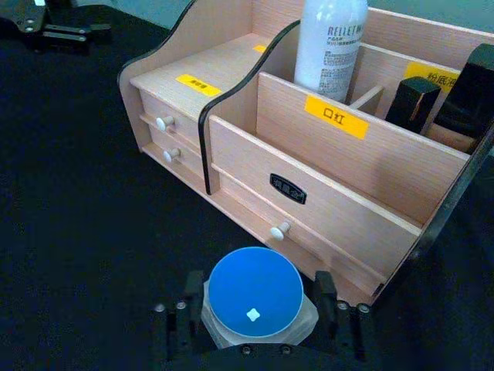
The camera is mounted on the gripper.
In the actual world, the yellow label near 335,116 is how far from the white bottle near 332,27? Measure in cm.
approx 5.8 cm
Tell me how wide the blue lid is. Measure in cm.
Around 5.2 cm across.
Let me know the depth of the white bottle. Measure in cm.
That's 19.8 cm.
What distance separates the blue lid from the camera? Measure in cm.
Looks like 16.9 cm.
